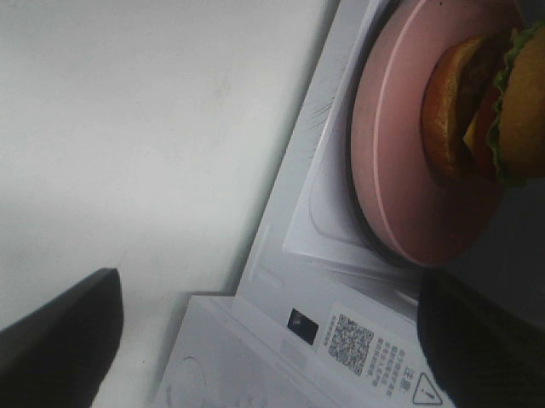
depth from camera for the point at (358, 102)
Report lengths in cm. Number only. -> 25.2
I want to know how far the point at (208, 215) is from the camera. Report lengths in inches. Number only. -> 11.2
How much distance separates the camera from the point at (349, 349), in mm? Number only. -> 187
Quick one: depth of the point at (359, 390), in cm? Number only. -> 17.8
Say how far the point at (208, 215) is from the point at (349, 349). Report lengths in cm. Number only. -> 13.5
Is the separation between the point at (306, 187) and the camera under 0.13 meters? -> nope
